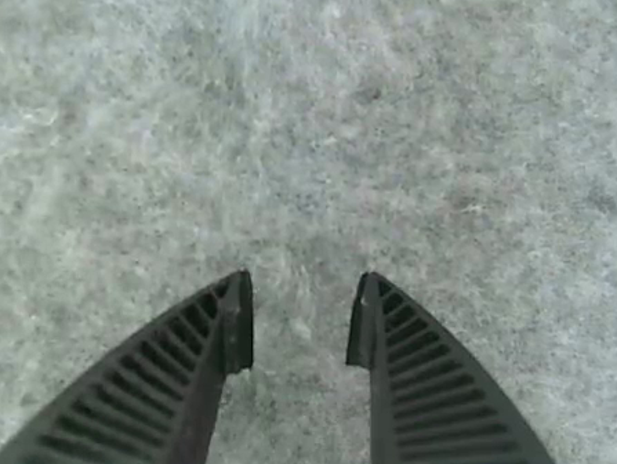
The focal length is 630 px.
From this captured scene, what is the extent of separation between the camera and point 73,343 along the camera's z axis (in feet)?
0.44

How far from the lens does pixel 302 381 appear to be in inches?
5.63

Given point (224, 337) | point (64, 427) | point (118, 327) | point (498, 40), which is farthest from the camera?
point (498, 40)

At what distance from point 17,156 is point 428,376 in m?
0.10

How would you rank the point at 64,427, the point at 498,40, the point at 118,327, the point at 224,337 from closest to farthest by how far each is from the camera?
the point at 64,427
the point at 224,337
the point at 118,327
the point at 498,40

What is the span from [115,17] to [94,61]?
12mm

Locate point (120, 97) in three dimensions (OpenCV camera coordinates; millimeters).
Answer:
(-42, -30, 138)

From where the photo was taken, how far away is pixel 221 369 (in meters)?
0.11

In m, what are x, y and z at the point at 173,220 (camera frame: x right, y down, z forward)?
(-0.030, -0.003, 0.139)

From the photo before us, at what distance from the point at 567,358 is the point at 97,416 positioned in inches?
4.56

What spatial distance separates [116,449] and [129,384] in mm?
13

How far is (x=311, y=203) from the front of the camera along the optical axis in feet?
0.48

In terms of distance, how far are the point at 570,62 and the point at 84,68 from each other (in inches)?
4.73

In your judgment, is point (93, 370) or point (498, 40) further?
point (498, 40)

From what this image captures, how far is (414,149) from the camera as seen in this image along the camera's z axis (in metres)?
0.15

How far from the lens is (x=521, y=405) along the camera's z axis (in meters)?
0.15

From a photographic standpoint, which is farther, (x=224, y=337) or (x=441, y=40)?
(x=441, y=40)

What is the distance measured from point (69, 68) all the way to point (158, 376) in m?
0.08

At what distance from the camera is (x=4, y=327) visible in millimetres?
131

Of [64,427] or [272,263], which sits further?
[272,263]

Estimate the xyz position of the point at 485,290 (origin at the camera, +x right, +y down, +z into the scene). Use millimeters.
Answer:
(42, 14, 155)

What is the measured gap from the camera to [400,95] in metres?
0.15

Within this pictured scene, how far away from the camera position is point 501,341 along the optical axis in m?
0.15
